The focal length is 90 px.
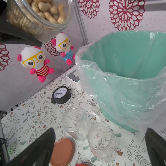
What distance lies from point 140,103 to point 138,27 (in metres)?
0.47

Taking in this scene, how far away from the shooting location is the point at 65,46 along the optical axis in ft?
2.19

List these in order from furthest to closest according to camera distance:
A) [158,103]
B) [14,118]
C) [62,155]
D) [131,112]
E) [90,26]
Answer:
[90,26] → [14,118] → [62,155] → [131,112] → [158,103]

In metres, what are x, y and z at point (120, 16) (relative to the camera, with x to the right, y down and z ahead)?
(0.214, -0.355, 0.492)

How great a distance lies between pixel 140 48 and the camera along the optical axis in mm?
281

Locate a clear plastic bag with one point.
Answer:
(134,92)

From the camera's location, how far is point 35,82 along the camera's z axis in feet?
2.38

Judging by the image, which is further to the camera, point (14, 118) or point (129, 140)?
point (14, 118)

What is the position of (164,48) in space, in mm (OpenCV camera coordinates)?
(231, -90, 221)

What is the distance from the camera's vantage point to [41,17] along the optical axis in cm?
15.1

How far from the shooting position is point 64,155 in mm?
333

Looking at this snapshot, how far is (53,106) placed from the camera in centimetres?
53.1

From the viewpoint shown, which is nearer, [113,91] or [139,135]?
[113,91]

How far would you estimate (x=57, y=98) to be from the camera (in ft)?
1.67

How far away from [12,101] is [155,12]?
36.67 inches

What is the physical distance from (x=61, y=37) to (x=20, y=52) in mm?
250

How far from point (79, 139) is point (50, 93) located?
13.49 inches

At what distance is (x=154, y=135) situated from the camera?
0.238 feet
